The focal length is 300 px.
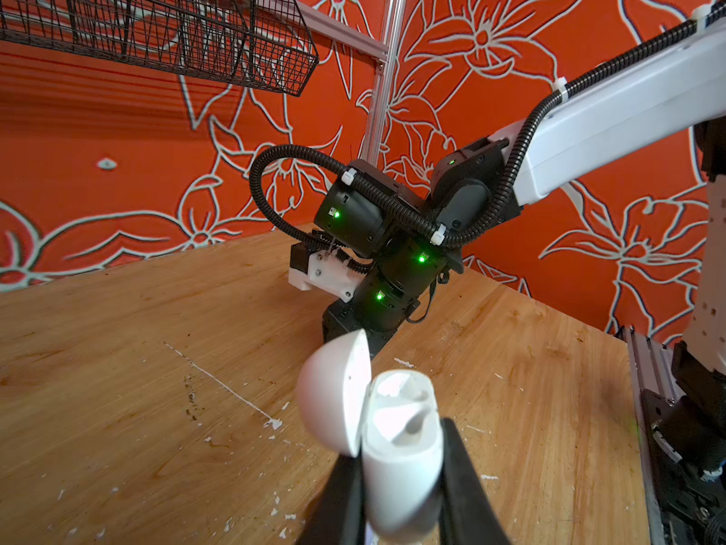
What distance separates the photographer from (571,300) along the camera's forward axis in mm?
657

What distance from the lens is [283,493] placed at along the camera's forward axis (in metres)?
0.275

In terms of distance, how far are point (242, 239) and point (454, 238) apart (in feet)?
1.669

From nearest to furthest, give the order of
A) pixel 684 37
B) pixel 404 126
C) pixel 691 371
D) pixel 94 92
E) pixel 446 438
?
pixel 446 438
pixel 684 37
pixel 691 371
pixel 94 92
pixel 404 126

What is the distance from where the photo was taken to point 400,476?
0.067 metres

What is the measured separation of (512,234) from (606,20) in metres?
0.411

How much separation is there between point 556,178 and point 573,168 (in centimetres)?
1.4

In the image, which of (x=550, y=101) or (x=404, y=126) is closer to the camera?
(x=550, y=101)

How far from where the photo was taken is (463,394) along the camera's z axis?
0.389 metres

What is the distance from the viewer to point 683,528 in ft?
0.925

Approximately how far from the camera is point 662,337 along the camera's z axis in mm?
567

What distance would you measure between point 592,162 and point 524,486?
295 mm

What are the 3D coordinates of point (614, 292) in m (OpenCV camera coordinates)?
(0.545, 0.040, 0.599)

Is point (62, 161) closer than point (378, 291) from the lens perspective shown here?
No

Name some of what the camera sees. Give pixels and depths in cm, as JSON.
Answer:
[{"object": "charging case", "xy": [401, 453], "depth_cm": 6.9}]

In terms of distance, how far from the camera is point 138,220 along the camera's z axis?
0.532 m

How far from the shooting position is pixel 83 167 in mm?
458

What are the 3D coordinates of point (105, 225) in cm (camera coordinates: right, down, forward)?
(-37.9, -6.7, 50.4)
